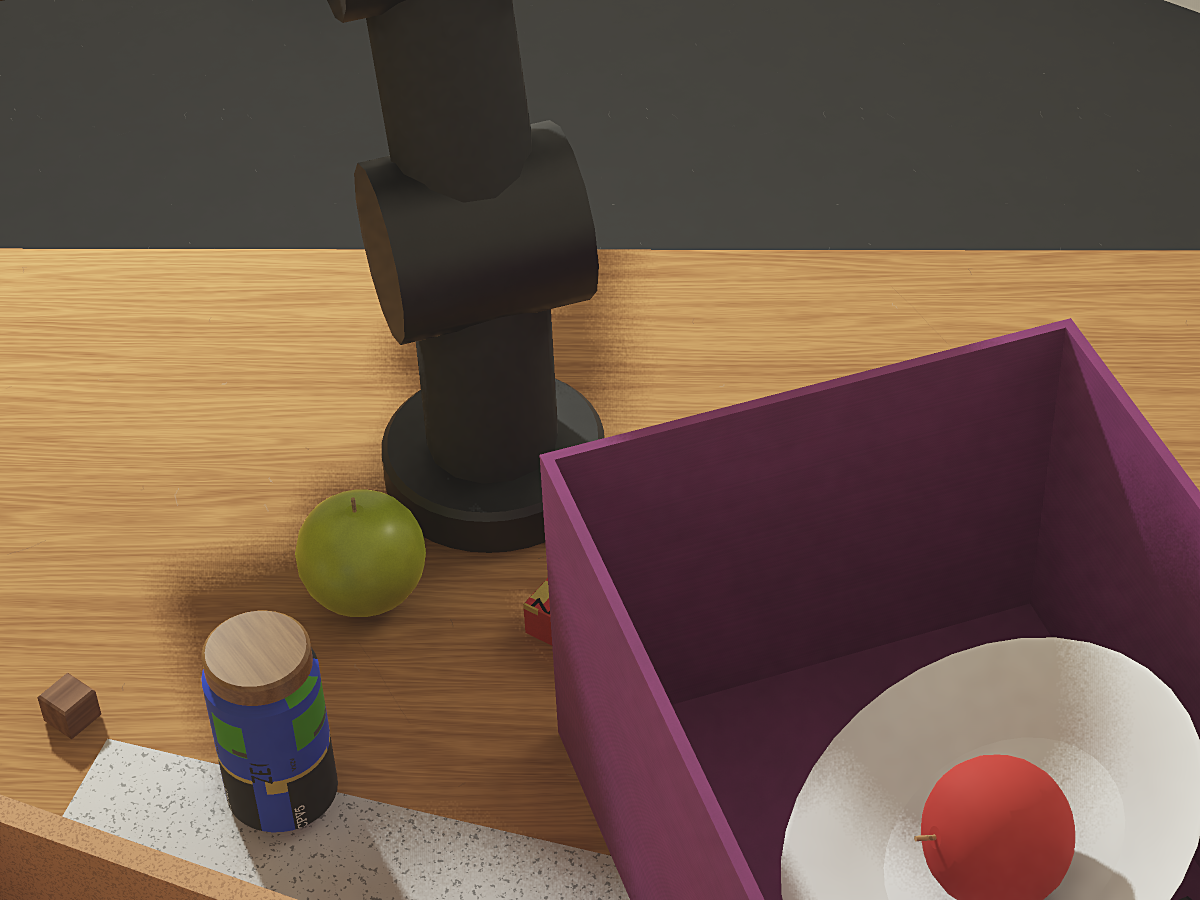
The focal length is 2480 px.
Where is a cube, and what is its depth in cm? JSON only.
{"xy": [69, 705], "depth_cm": 141.7}
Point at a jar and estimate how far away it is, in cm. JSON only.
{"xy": [269, 721], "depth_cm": 130.4}
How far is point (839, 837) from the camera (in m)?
1.221
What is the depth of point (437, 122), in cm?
136.6
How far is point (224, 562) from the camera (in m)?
1.528
